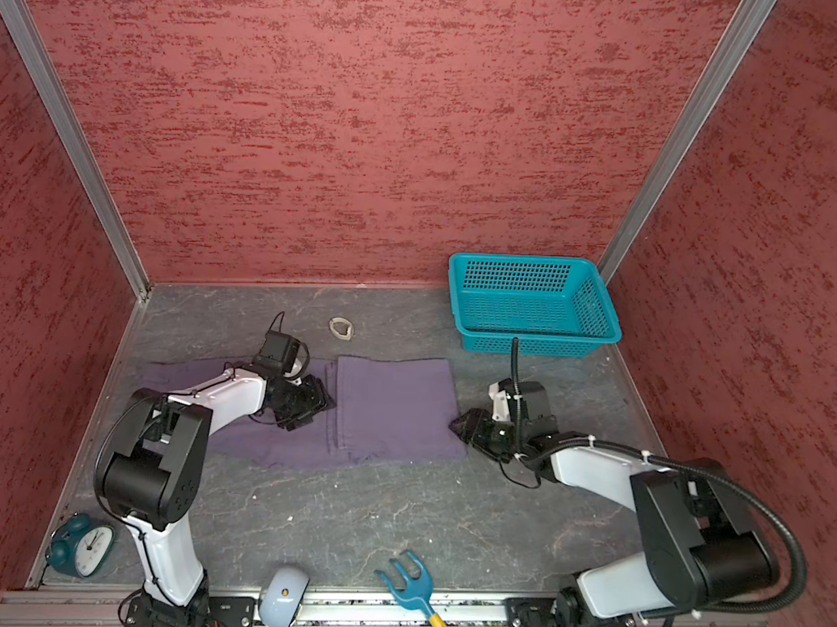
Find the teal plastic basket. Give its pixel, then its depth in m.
(560, 307), 1.229 m
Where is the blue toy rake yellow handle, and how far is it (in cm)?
(417, 592), 76.7 cm
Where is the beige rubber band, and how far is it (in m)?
(349, 335), 1.114 m
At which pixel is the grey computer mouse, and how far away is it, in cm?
(283, 592), 69.6 cm
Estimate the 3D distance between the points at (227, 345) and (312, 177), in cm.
42.9
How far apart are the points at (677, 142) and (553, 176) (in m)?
0.230
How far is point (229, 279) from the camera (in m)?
1.263
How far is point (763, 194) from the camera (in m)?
0.774
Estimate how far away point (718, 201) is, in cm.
86.9
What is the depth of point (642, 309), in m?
1.095
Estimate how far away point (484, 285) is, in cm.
121.4
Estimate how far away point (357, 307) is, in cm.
119.6
